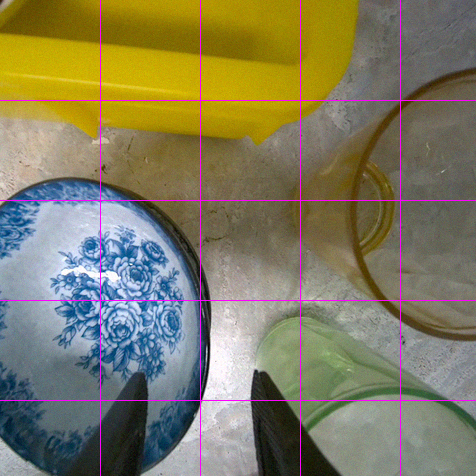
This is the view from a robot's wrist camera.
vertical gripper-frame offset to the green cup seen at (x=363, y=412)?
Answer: 7 mm down.
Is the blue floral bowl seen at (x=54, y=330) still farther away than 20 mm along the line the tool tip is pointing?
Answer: Yes.
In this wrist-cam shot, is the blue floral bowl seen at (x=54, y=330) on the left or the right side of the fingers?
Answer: Left.
